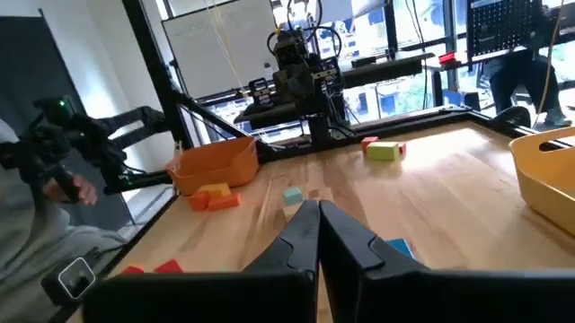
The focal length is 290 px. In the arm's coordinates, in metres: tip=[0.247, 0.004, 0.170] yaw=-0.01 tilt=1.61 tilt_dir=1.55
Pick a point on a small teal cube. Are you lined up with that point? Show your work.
Small teal cube: pixel (292, 193)
Spot straight below the gripper: below the picture
Gap right in the picture ≈ -0.049 m
Gap up in the picture ≈ 0.358 m
Picture right, in the arm's axes = (cos(yaw), sin(yaw)) = (cos(-0.01), sin(-0.01)) = (1.000, -0.010)
Picture up, in the arm's axes = (-sin(yaw), cos(yaw)) = (0.010, 1.000)
Move = gap right × picture right + gap up × picture up = -0.049 × (1.000, -0.010) + 0.358 × (0.010, 1.000) = (-0.045, 0.358) m
Goal = tip + move = (0.247, 0.004) + (-0.045, 0.358) = (0.202, 0.362) m
Length of the move = √((-0.045)² + 0.358²) = 0.361 m
Lined up (within 0.02 m)? 0.361 ≥ 0.02, so no
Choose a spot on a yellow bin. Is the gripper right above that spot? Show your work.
Yellow bin: pixel (537, 164)
Spot straight below the gripper: below the picture
Gap right in the picture ≈ 0.272 m
Gap up in the picture ≈ 0.248 m
Picture right, in the arm's axes = (cos(yaw), sin(yaw)) = (cos(-0.01), sin(-0.01)) = (1.000, -0.010)
Picture up, in the arm's axes = (-sin(yaw), cos(yaw)) = (0.010, 1.000)
Move = gap right × picture right + gap up × picture up = 0.272 × (1.000, -0.010) + 0.248 × (0.010, 1.000) = (0.274, 0.245) m
Goal = tip + move = (0.247, 0.004) + (0.274, 0.245) = (0.521, 0.249) m
Length of the move = √(0.274² + 0.245²) = 0.368 m
Lined up (within 0.02 m)? 0.368 ≥ 0.02, so no
